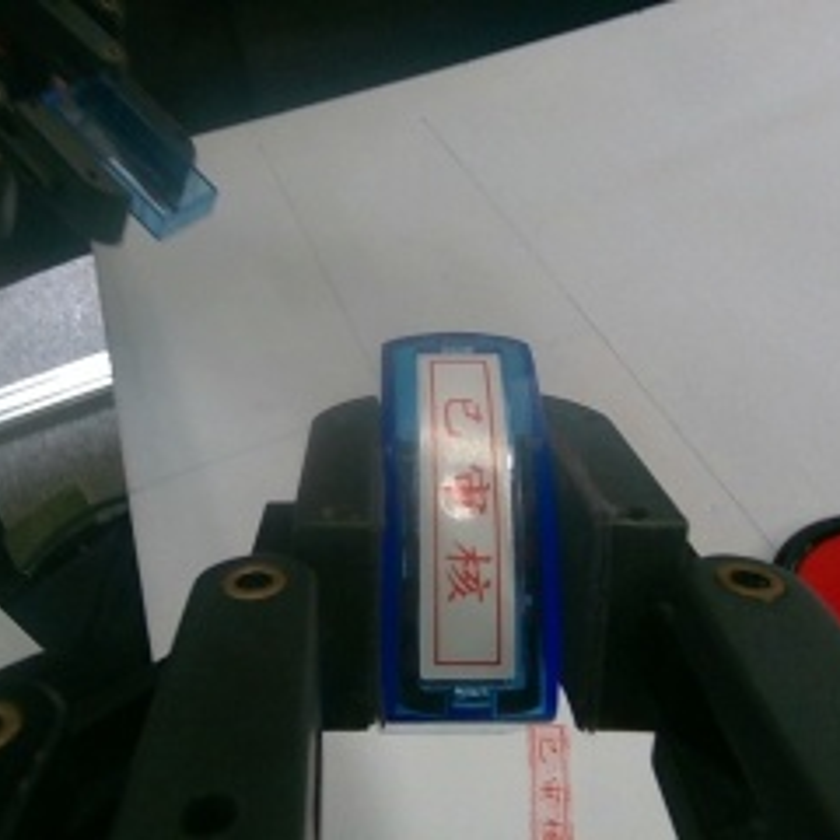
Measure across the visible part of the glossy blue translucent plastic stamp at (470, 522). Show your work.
Physical size ≈ 4.5 cm
Opposite edges: (470, 334), (470, 719)
Size in pixels = 719 - 334 = 385 px
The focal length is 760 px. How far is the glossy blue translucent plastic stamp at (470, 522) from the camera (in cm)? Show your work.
Distance from the camera = focal length * physical size / size in pixels = 760 * 4.5 / 385 = 8.9 cm
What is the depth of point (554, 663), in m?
0.083
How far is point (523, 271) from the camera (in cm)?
34.6
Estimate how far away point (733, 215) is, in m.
0.352
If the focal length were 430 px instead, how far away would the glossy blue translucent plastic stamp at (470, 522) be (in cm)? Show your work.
Distance from the camera = focal length * physical size / size in pixels = 430 * 4.5 / 385 = 5.0 cm
